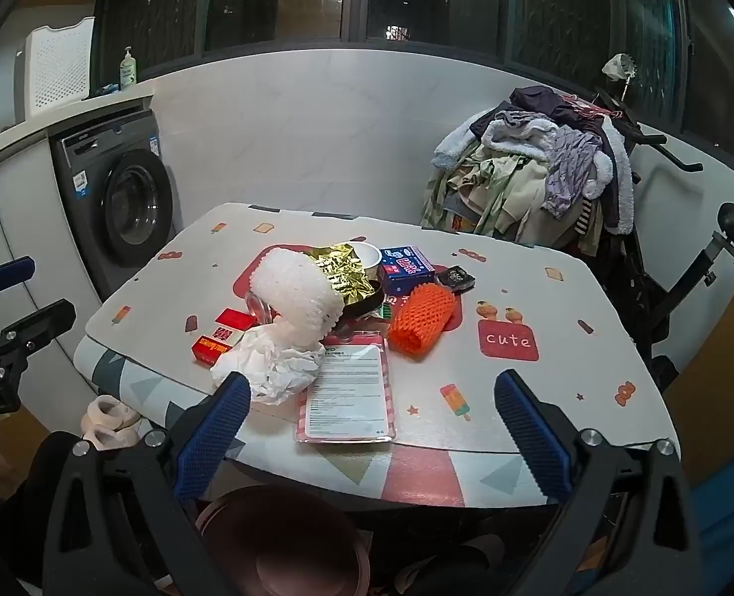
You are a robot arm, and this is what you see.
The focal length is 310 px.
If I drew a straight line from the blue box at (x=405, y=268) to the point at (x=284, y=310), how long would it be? 8.6 in
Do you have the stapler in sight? nope
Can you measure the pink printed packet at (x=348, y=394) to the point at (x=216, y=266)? 14.6 in
